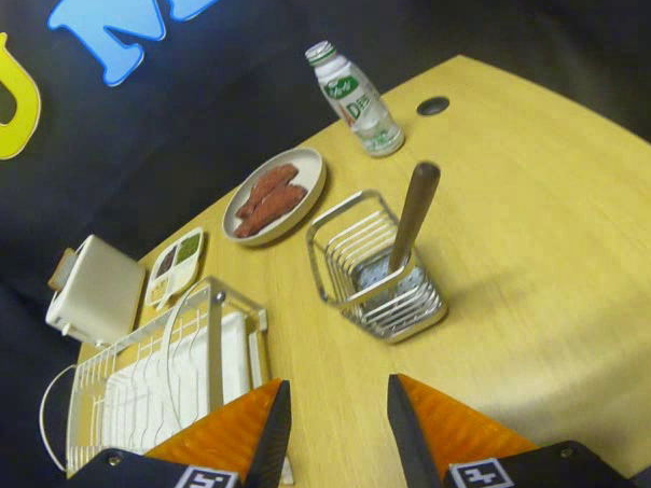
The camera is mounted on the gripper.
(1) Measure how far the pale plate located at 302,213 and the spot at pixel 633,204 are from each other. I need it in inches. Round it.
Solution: I'd say 15 in.
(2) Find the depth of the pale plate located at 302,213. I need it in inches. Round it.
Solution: Close to 18 in.
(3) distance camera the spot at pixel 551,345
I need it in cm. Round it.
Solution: Maybe 20 cm.
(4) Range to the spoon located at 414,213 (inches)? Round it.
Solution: 7 in.
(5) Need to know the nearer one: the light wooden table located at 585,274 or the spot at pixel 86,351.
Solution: The light wooden table located at 585,274 is the nearer one.
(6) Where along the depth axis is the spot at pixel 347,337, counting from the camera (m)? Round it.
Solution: It's about 0.32 m away.
